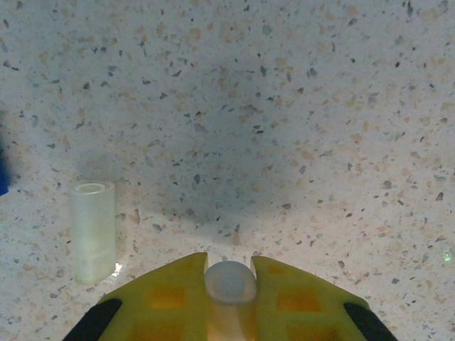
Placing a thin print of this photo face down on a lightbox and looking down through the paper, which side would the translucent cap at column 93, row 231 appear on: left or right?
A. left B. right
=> B
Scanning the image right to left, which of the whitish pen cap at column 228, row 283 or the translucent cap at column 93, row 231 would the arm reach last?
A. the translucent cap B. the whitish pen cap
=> A
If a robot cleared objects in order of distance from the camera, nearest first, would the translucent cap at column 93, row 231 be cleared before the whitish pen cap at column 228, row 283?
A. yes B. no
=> B
